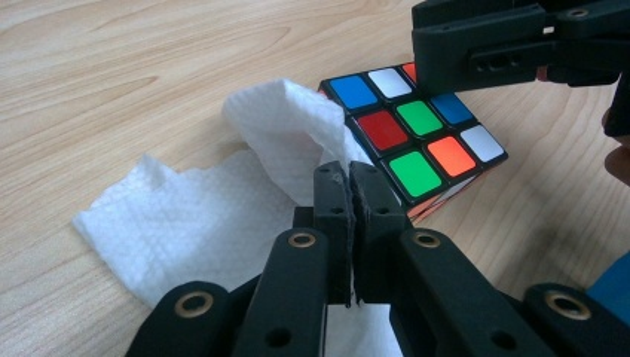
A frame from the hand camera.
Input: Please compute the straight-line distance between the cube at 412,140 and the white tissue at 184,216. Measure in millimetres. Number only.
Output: 97
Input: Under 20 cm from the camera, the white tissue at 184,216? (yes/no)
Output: yes
